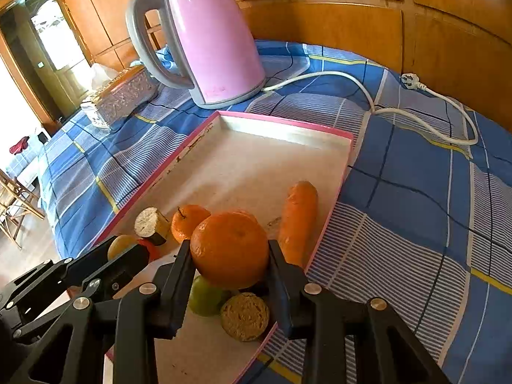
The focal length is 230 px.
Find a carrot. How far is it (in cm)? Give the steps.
Position in the image: (298, 218)
Edge pixels: (280, 219), (316, 226)
Apparent size = √((316 - 280)² + (226 - 219)²) = 37 px
True size ≈ 2.8 cm
Distance = focal length · true size / apparent size = 230 · 2.8 / 37 = 17.4 cm
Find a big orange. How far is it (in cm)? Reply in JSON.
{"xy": [230, 249], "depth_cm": 9.8}
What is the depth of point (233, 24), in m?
0.283
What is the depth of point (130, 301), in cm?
6.7
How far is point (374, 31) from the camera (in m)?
0.279
